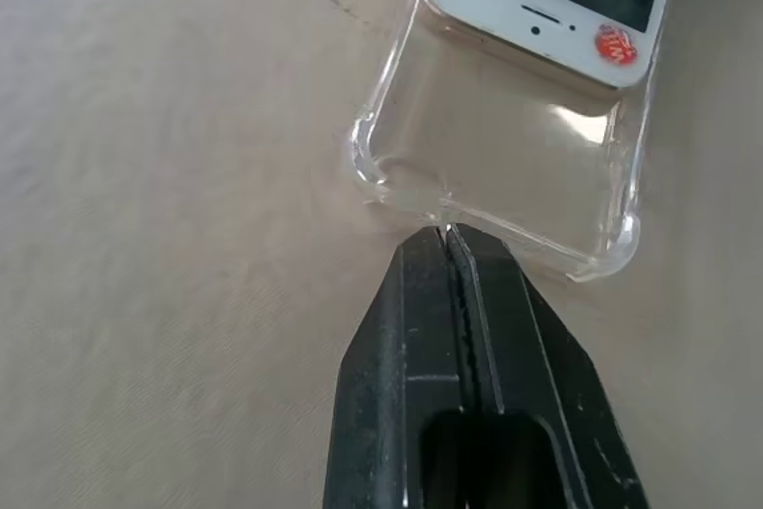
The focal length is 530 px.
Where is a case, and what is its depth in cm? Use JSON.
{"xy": [468, 136], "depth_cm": 12.0}
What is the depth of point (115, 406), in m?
0.089
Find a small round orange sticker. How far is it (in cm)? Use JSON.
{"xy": [614, 43], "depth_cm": 12.2}
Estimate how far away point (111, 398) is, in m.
0.089
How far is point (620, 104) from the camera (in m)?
0.128
